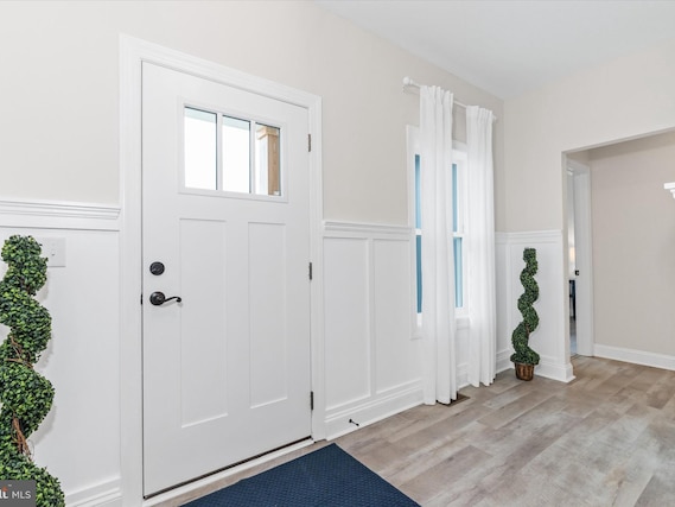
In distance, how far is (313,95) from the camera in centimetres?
226

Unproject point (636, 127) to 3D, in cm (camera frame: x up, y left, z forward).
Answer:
(106, -251, 298)

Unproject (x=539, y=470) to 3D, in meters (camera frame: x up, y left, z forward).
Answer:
(-1.17, -1.08, 1.90)

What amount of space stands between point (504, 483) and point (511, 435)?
56 centimetres

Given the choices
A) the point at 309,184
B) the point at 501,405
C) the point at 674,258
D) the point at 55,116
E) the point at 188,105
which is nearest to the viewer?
the point at 55,116

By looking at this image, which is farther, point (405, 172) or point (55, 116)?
point (405, 172)

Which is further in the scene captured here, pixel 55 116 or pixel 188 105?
pixel 188 105

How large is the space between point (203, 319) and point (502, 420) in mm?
2132

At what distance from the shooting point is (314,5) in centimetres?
228

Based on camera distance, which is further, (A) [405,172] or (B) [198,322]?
(A) [405,172]

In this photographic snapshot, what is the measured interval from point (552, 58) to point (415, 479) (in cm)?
340

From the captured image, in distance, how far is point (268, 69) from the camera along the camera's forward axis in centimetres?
209

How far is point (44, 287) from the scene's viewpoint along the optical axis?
4.84ft

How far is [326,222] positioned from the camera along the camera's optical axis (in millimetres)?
2273

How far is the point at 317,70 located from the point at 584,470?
9.19ft

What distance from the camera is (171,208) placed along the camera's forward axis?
1765mm

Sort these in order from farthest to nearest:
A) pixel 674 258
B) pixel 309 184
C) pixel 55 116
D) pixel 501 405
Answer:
pixel 674 258, pixel 501 405, pixel 309 184, pixel 55 116

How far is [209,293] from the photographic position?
1.86 m

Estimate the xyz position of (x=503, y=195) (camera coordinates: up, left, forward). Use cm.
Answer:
(61, -175, 374)

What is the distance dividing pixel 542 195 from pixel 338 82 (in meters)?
2.35

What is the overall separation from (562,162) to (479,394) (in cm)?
232

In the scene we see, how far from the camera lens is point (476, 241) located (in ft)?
10.5

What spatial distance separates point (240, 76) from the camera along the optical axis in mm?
1972
